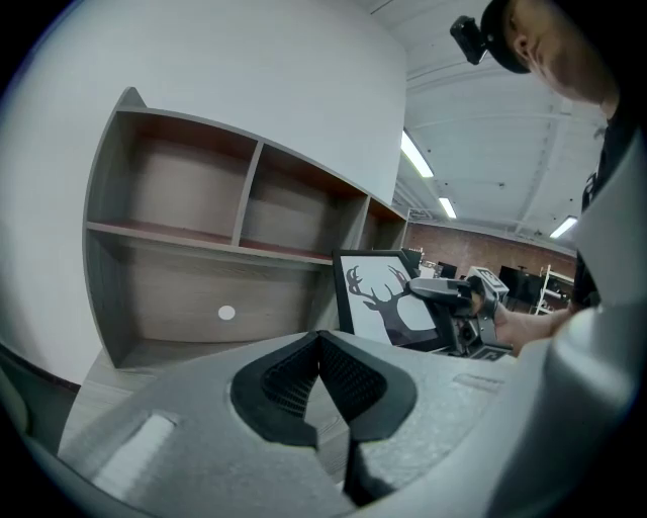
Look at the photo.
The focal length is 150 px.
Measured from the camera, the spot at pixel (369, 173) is 575 mm away.
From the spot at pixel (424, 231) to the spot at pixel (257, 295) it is 5228 mm.
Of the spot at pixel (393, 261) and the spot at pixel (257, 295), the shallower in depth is the spot at pixel (393, 261).
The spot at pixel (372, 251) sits 302 mm from the camera.
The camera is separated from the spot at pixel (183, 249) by 294 mm.
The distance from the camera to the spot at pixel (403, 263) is 271 mm.
